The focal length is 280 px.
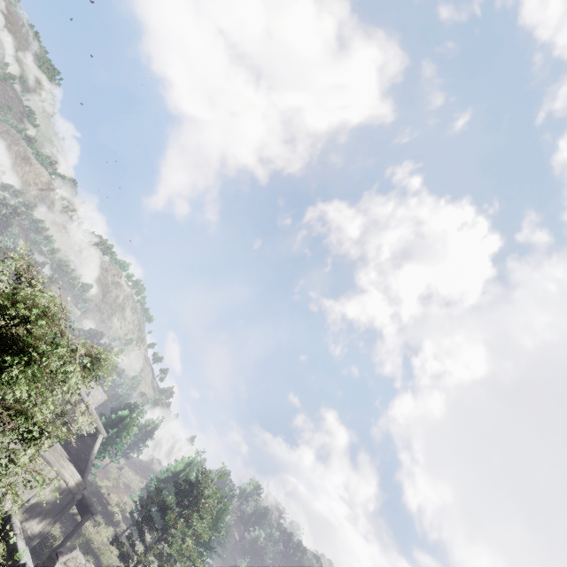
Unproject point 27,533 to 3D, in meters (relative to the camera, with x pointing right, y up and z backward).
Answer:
(-16.26, -15.92, -18.03)

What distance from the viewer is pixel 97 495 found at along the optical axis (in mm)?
38344

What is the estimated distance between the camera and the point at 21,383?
4.83 metres

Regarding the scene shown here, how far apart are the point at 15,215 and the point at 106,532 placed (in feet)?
245

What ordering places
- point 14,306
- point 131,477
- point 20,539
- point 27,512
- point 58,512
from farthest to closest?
point 131,477 > point 58,512 > point 27,512 > point 20,539 > point 14,306

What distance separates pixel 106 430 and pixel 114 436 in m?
1.20

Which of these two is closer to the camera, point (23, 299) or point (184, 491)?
point (23, 299)

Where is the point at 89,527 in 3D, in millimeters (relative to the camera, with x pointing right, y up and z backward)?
(-20042, -25156, -29219)

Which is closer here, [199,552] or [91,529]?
[199,552]

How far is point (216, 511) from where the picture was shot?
95.8 feet

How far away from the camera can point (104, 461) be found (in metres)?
60.8

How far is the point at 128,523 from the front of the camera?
4119 cm

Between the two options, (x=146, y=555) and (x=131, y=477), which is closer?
(x=146, y=555)

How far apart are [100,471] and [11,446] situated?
135ft

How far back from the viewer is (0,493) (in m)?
16.9

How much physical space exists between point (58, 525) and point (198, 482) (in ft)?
44.9

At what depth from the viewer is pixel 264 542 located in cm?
7175

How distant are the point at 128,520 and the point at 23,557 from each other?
48287 mm

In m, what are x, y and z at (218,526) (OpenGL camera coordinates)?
(-6.19, -23.12, -26.95)

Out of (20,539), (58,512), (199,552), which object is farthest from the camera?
(199,552)

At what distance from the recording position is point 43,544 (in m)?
20.2

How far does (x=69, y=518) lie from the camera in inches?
1062

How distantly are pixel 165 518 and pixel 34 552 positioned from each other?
8259mm
